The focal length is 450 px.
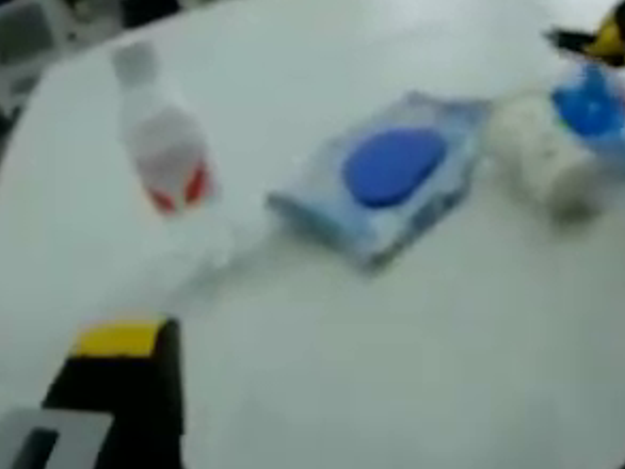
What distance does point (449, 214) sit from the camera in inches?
13.17

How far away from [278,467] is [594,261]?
238 mm

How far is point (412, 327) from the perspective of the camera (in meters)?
0.272

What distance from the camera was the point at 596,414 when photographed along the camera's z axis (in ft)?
0.637

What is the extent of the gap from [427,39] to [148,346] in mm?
621

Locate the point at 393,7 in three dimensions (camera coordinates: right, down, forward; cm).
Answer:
(13.6, -41.4, 74.7)

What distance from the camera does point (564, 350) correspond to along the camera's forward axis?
22.8 centimetres

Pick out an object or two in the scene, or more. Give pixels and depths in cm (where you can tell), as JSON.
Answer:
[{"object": "white table", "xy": [446, 423], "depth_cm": 22.1}, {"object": "blue tissue pack", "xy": [613, 114], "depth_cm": 31.8}, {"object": "paper cup", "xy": [542, 152], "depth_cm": 28.2}, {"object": "clear water bottle", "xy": [167, 141]}]

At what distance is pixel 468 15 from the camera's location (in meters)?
0.649

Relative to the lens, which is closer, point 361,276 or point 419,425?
point 419,425

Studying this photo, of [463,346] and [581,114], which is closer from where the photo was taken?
[463,346]

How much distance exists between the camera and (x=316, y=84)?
1.810 ft

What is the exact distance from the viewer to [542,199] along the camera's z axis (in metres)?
0.285

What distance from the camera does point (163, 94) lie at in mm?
266

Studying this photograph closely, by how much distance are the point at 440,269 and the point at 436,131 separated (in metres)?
0.159

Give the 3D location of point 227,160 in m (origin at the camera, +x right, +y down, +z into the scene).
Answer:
(-0.090, -0.072, 0.461)

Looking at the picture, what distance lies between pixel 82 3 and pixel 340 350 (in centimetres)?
367.3
